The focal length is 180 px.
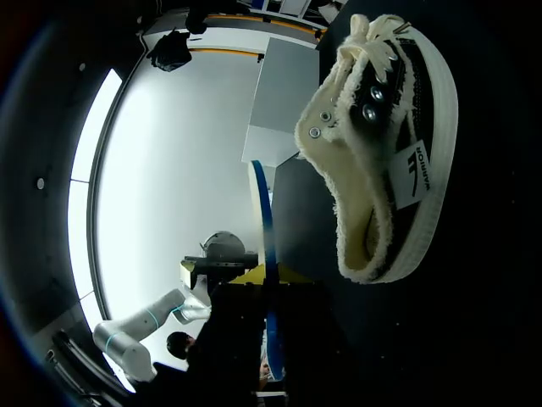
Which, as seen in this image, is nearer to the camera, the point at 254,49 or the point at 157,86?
the point at 157,86

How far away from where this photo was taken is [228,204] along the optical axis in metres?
1.495

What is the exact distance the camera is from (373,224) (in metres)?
0.152

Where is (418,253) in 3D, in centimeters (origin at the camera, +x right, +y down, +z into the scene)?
(10.7, 3.8, 9.4)

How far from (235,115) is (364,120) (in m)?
1.695

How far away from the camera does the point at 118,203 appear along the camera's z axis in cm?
125.2

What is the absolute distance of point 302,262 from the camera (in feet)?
1.116

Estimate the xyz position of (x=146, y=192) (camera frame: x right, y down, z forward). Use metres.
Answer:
(-1.155, -0.089, 1.339)

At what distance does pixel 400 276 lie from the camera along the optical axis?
10.4 cm

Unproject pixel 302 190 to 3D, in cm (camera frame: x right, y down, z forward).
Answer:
(6.8, -2.6, 39.5)

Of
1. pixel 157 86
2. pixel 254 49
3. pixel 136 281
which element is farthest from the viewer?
pixel 254 49

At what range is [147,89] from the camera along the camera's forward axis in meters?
1.351

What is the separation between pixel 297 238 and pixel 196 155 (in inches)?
54.47

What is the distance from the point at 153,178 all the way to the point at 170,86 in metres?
1.038

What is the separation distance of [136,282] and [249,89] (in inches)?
88.89

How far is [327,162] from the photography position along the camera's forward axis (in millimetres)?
147

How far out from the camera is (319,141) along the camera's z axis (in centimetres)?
14.6

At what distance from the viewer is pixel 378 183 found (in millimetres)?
78

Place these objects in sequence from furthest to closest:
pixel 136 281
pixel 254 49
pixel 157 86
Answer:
1. pixel 254 49
2. pixel 157 86
3. pixel 136 281

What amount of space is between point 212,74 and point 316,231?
6.512 ft

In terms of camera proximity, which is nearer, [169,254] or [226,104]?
[169,254]

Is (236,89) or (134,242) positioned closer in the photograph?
(134,242)

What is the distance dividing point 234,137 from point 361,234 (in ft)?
5.118
